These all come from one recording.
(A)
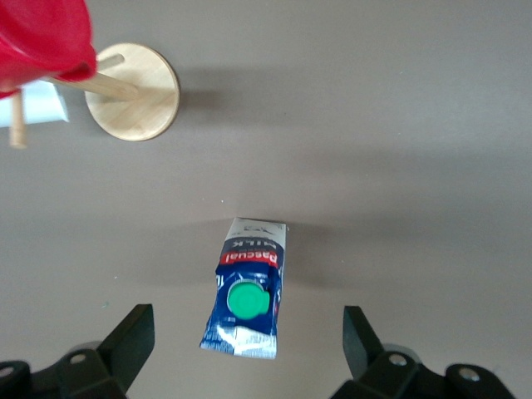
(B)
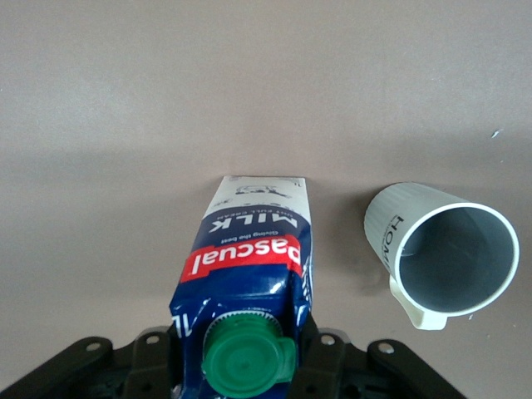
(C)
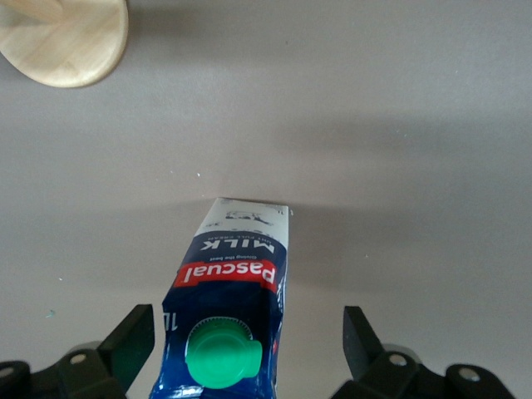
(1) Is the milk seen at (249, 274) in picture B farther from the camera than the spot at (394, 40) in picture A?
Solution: Nope.
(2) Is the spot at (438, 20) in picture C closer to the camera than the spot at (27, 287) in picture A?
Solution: Yep.
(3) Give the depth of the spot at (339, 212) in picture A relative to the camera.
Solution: 0.463 meters.
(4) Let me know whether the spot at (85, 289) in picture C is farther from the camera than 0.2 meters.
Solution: Yep.
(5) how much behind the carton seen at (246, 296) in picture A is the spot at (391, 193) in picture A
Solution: 0.176 meters.
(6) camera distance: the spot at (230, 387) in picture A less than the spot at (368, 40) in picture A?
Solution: Nope.
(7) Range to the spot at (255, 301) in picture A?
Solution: 0.280 meters.
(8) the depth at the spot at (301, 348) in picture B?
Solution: 0.126 meters.
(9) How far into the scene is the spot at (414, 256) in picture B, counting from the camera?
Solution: 0.307 meters.
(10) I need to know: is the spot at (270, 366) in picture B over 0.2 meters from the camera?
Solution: Nope.
